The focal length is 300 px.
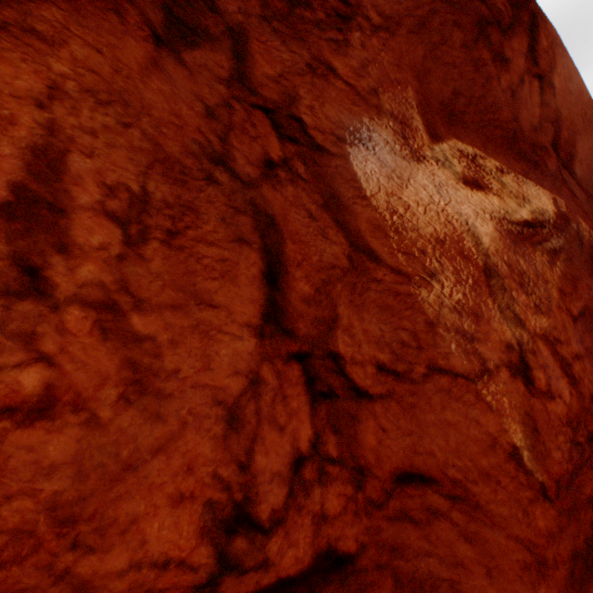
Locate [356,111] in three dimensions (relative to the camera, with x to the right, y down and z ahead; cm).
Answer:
(71, -218, 350)

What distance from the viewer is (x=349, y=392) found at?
8.16 feet

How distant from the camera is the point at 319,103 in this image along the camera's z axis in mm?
3322

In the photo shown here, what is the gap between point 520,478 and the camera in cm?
264

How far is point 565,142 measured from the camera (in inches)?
204

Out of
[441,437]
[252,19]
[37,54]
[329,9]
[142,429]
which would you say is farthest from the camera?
[329,9]

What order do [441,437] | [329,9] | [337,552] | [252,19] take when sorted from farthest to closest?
[329,9], [252,19], [441,437], [337,552]

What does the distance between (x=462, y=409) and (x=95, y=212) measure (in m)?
3.21

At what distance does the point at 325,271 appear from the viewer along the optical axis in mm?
2537

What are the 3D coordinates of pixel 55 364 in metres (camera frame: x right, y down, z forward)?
(-1.08, 0.30, 1.32)

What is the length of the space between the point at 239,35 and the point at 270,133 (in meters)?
1.30

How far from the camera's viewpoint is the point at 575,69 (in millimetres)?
5422

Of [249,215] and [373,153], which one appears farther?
[373,153]

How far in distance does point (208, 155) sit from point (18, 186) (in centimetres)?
117

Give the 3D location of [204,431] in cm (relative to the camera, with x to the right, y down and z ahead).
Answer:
(-53, 78, 171)

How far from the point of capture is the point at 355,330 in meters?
2.62

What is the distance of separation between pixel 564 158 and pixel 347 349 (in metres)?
5.75

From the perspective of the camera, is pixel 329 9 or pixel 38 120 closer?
pixel 38 120

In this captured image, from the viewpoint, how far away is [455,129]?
4.15 meters

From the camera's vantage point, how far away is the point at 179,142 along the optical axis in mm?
2107

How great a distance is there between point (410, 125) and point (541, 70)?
3.30m

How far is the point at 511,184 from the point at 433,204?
158 centimetres
